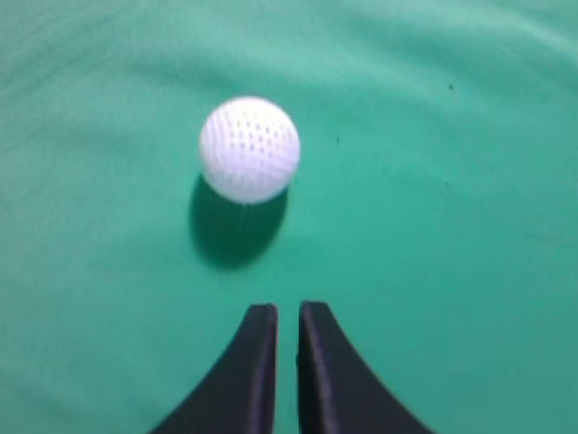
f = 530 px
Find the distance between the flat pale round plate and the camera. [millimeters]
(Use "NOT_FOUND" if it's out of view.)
NOT_FOUND
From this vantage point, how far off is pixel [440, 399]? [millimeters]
approximately 225 millimeters
